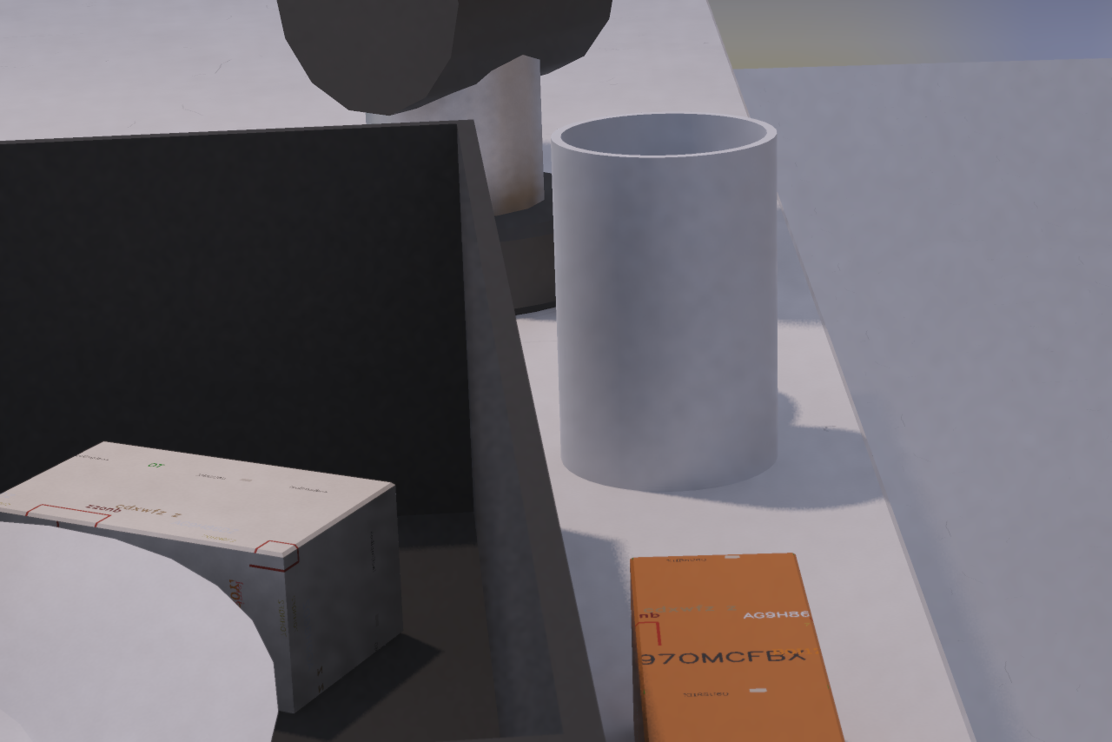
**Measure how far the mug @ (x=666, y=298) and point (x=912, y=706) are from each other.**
17.4 centimeters.

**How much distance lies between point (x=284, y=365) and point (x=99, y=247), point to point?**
6.2 centimeters.

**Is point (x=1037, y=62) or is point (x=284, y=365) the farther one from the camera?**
Point (x=1037, y=62).

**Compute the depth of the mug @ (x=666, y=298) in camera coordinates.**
70.0 centimeters.

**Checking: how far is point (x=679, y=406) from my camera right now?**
71.0 centimeters.

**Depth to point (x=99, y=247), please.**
66.6 centimeters.

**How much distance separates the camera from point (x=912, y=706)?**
57.0 centimeters.

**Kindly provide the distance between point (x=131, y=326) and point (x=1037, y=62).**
440.9 centimeters.

